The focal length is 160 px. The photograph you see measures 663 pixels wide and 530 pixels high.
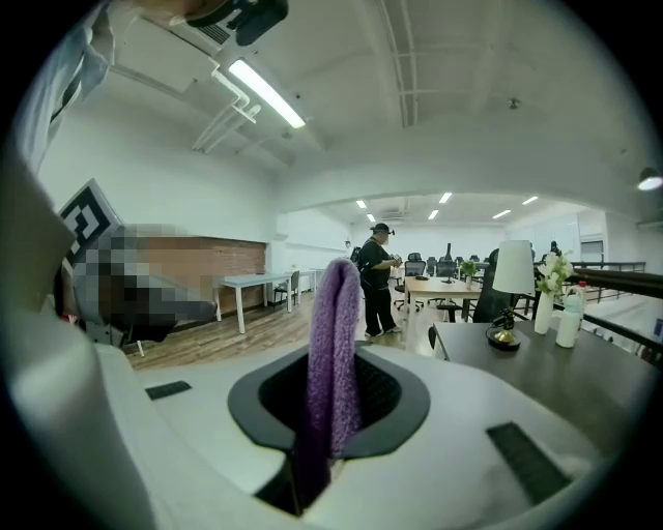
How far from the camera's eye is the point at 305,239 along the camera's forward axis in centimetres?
440.0

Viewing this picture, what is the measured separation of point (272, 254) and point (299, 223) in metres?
1.341

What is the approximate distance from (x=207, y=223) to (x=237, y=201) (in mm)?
703

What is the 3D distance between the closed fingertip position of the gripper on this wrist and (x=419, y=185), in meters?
2.755

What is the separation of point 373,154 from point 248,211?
2.516m

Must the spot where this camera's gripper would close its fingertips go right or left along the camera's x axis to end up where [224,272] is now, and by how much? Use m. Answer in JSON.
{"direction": "left", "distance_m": 1.905}

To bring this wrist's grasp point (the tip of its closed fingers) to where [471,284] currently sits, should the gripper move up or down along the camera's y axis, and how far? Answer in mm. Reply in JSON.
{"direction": "down", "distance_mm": 168}

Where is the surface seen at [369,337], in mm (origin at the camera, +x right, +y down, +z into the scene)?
(499, 1012, 1966)

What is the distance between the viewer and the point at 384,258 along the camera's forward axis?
1802mm

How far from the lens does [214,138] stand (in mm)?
1556

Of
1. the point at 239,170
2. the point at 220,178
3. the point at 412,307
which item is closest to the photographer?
the point at 412,307

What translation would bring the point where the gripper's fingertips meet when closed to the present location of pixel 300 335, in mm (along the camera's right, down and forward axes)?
(-430, 960, 1932)

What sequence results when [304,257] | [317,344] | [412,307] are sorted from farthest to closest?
[304,257]
[412,307]
[317,344]

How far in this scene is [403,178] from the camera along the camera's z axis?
221.1cm

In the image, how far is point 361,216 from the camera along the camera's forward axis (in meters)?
5.648

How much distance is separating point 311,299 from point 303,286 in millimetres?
707

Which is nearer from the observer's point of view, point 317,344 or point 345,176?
point 317,344

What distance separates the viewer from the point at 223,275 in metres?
2.422

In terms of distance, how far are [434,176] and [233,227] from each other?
3464 mm

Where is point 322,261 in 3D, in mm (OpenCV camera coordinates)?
(-335, -65, 5378)

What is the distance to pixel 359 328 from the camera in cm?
226.4

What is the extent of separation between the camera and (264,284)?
10.525 ft

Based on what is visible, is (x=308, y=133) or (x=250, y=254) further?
(x=250, y=254)

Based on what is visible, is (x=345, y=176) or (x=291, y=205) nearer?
(x=345, y=176)

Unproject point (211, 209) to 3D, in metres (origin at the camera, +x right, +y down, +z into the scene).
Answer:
(-1.945, -0.868, 2.087)

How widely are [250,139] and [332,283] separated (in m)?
2.985

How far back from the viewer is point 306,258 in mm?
4544
